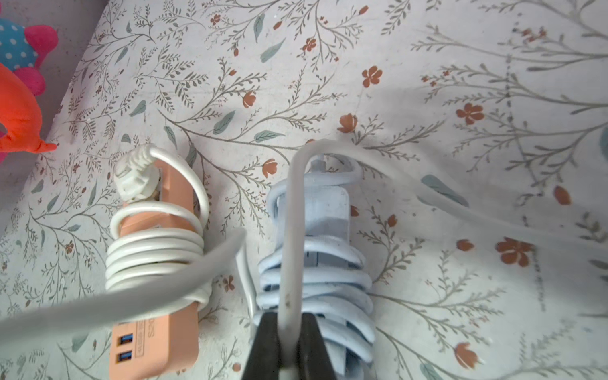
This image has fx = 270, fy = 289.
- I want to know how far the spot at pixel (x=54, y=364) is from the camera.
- 11.4 inches
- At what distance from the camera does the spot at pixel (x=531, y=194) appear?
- 6.4 inches
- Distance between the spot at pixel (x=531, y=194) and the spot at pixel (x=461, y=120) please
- 2.2 inches
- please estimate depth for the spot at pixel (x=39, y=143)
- 13.7 inches
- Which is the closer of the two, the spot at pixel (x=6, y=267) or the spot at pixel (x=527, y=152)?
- the spot at pixel (x=527, y=152)
